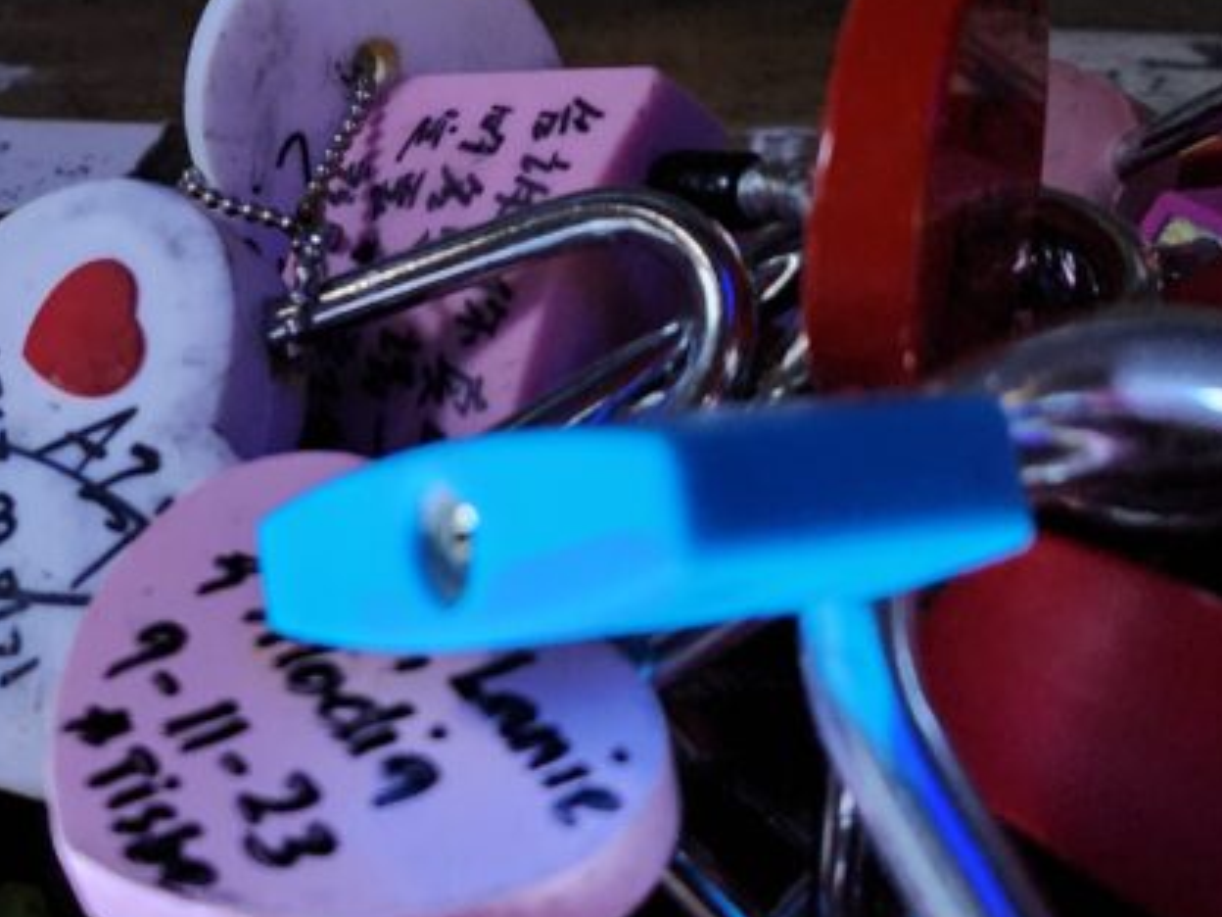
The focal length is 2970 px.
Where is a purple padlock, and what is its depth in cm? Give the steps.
Pixel: (471, 186)
Endpoints: (351, 448), (612, 72)
Size in the image = √((612 - 351)² + (448 - 72)²) = 458 px
True size ≈ 4.2 cm
Distance = focal length × true size / size in the image = 2970 × 4.2 / 458 = 27.2 cm
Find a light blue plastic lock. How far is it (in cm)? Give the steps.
Pixel: (647, 524)
Endpoints: (259, 571), (1017, 474)
Size in the image = √((1017 - 259)² + (571 - 474)²) = 764 px
True size ≈ 4.2 cm
Distance = focal length × true size / size in the image = 2970 × 4.2 / 764 = 16.3 cm
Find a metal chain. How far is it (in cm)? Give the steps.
Pixel: (309, 204)
Endpoints: (271, 339), (368, 42)
Size in the image = √((368 - 271)² + (339 - 42)²) = 312 px
True size ≈ 3.0 cm
Distance = focal length × true size / size in the image = 2970 × 3.0 / 312 = 28.6 cm
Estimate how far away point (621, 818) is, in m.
0.191
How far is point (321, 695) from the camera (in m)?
0.208
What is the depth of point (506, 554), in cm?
16.4
